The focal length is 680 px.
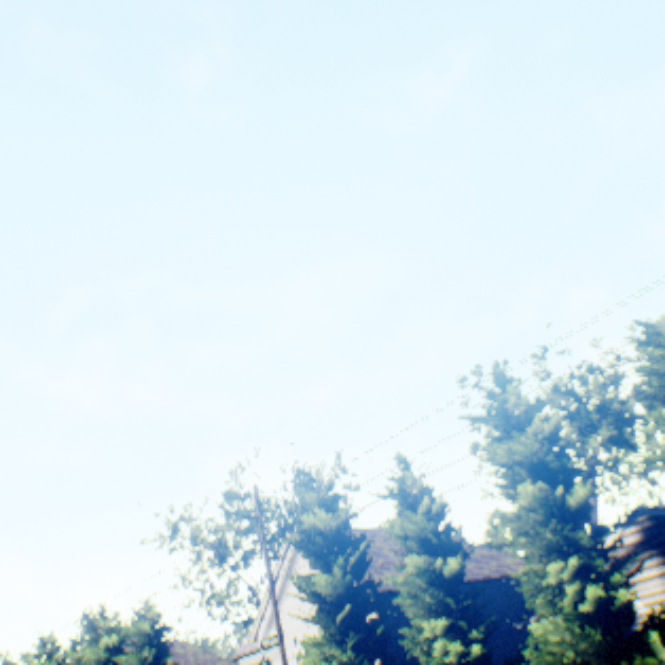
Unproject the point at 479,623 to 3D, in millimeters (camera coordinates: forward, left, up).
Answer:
(24464, -4909, -9771)

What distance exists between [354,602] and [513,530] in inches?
354

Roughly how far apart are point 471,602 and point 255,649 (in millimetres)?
28327

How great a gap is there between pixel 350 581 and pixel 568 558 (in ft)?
33.6

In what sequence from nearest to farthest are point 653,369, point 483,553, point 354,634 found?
point 653,369
point 354,634
point 483,553

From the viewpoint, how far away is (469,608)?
26047mm

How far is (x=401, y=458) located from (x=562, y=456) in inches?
252

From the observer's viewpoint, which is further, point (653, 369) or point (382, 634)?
point (382, 634)

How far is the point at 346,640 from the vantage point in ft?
94.5

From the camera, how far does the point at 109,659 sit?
4454 cm

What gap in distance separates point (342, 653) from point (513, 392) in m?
12.5

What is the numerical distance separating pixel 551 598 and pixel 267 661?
119ft

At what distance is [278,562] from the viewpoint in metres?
39.9

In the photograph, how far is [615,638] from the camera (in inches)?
820

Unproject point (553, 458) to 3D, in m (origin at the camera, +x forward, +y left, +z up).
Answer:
(21.52, -6.66, -3.74)

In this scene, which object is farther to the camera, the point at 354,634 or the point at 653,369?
the point at 354,634

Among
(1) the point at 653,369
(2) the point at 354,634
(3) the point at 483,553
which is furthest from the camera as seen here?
(3) the point at 483,553

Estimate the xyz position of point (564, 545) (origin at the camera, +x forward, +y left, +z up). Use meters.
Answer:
(21.41, -6.85, -6.25)

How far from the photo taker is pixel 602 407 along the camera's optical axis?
42043 millimetres

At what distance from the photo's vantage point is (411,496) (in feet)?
88.9

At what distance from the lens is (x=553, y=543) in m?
21.5

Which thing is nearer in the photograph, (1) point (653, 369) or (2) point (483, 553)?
(1) point (653, 369)

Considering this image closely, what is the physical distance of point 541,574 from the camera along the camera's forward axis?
2159 centimetres
